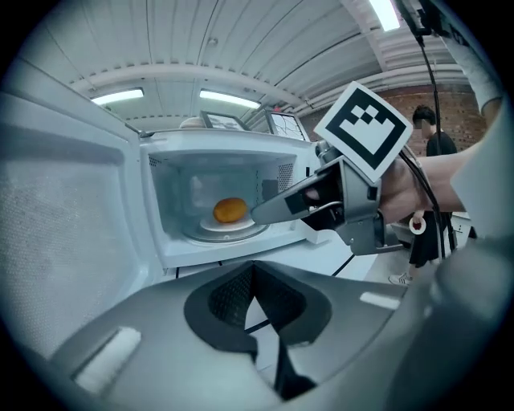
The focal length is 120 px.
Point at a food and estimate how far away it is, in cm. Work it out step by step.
Pixel: (229, 210)
Opposite edges: (230, 198), (230, 222)
Apparent span = 222 - 198 = 24 px
Physical span ≈ 6.3 cm
Depth = focal length × physical span / apparent span = 120 × 6.3 / 24 = 31.5 cm
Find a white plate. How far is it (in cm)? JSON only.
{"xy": [207, 223], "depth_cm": 31.2}
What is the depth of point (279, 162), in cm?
31.1
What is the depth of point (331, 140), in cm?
7.8
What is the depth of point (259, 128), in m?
3.581
